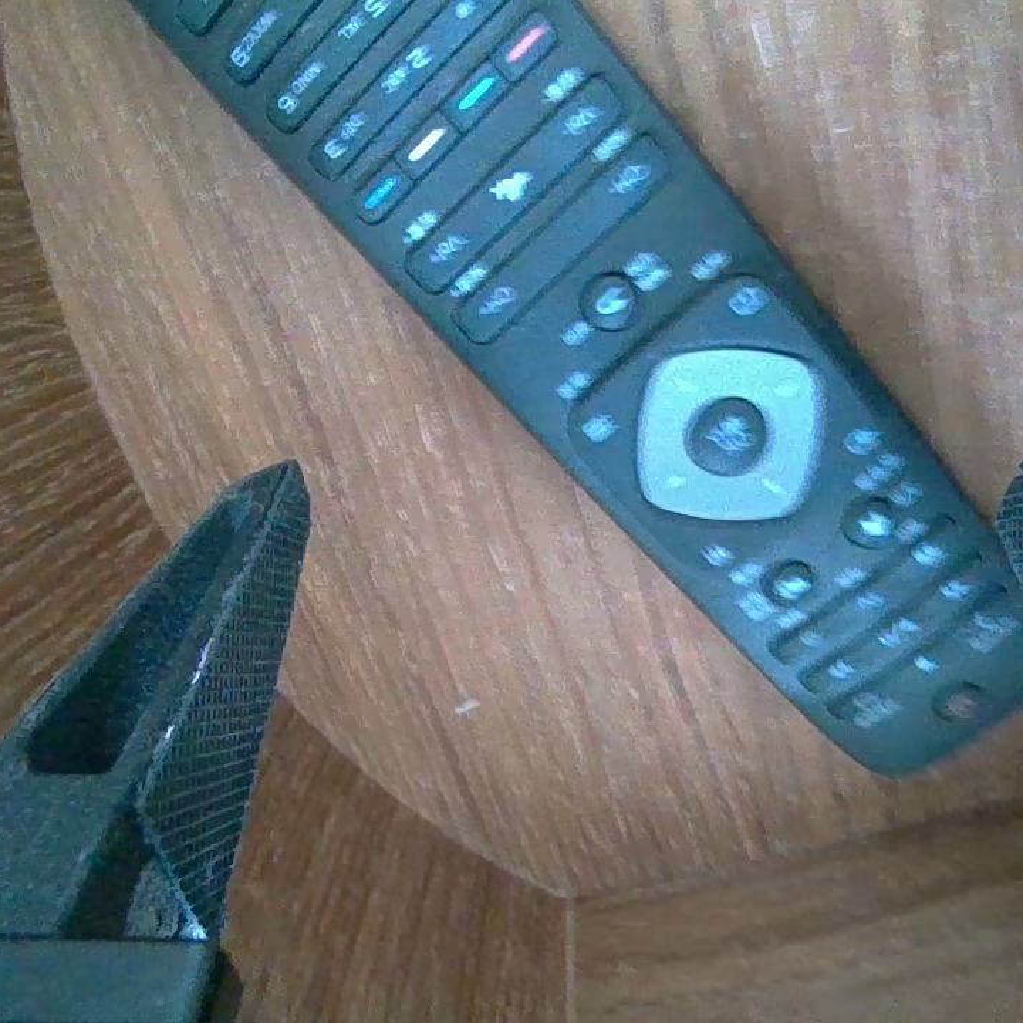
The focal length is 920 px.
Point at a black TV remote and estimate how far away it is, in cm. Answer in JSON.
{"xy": [455, 115], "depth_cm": 14.3}
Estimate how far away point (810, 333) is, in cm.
15.1
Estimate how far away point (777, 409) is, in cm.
15.5
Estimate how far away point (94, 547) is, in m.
0.164
